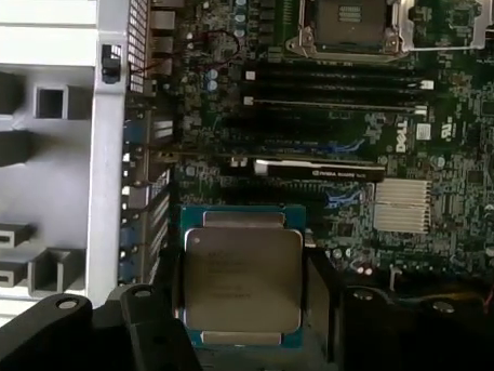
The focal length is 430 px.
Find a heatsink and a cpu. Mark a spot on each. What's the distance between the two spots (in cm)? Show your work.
Heatsink: at (399, 204), depth: about 35.8 cm
Cpu: at (240, 278), depth: about 15.6 cm
Difference across the image: about 14.8 cm
Depth difference = 35.8 - 15.6 = 20.2 cm
Total distance = sqrt(difference across the image^2 + depth difference^2) = sqrt(14.8^2 + 20.2^2) = 25.0 cm
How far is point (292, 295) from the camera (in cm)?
15.6
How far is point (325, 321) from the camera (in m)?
0.127
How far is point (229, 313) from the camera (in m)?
0.156
